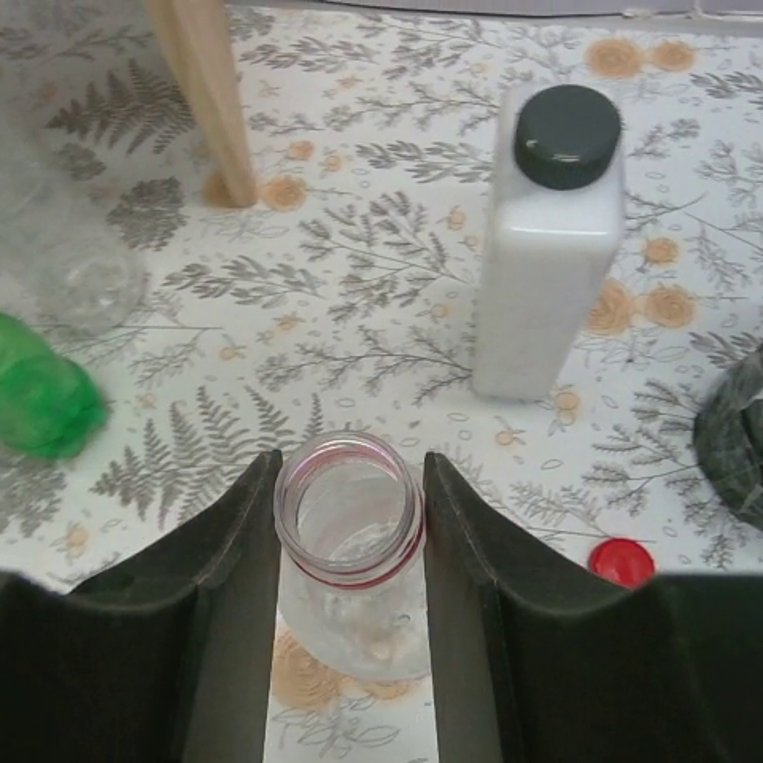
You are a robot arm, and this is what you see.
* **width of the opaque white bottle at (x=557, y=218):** 4 cm
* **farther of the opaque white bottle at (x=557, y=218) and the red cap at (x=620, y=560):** the red cap
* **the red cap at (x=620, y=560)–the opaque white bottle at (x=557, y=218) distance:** 19 cm
